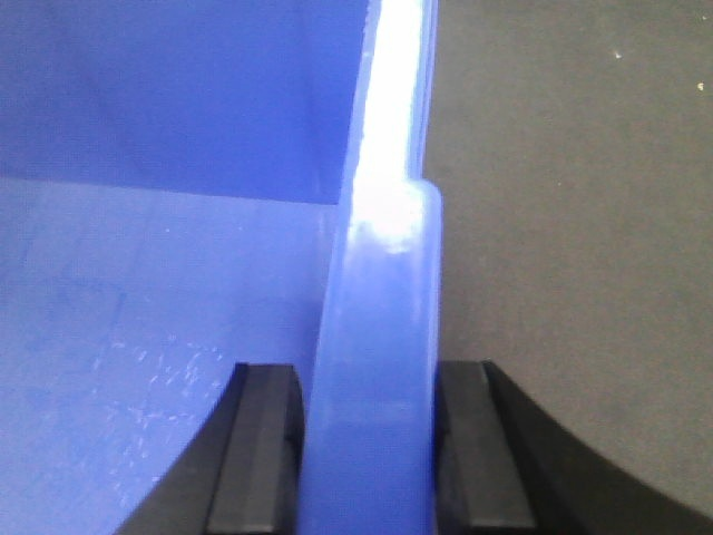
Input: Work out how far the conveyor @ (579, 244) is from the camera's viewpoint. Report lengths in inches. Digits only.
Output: 20.9
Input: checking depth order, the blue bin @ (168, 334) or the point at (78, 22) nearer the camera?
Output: point at (78, 22)
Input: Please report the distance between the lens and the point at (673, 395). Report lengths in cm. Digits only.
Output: 45.3
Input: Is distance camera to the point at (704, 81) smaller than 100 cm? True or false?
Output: true
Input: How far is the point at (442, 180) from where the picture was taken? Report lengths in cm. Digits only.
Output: 56.4
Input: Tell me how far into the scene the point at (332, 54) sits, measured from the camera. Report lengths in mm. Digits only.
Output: 227
